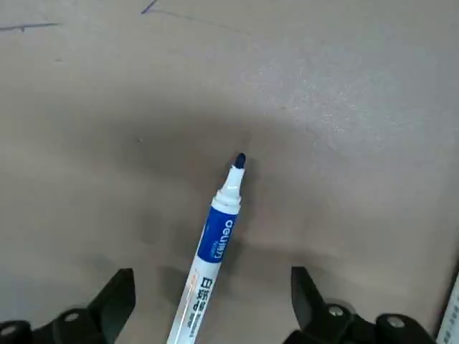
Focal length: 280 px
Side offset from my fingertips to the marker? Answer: left: 0.3 cm
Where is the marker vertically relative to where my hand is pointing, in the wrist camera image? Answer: up: 1.0 cm
